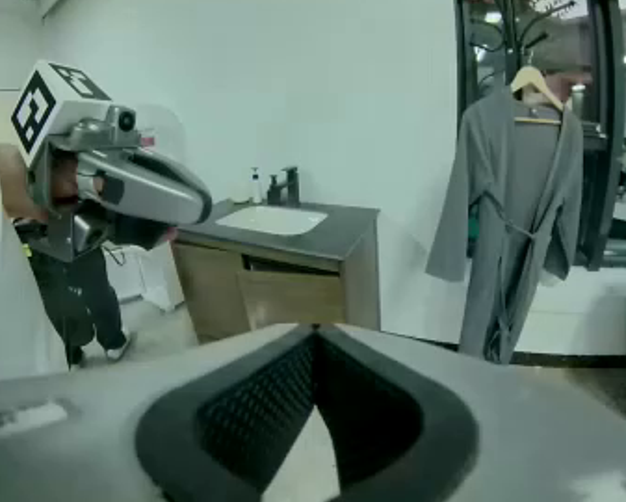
What margin of depth does the surface at (134, 93) have over the surface at (424, 205)?
=> 440 millimeters.
I need to know: is the surface at (563, 250) over 400 millimeters from the camera? Reply YES or NO.
=> YES.
What depth does the camera see the surface at (504, 181) at?
=> 674 millimeters.
In three-dimensional space, how far apart are the surface at (563, 250) and the surface at (504, 181)?
=> 386 millimeters.
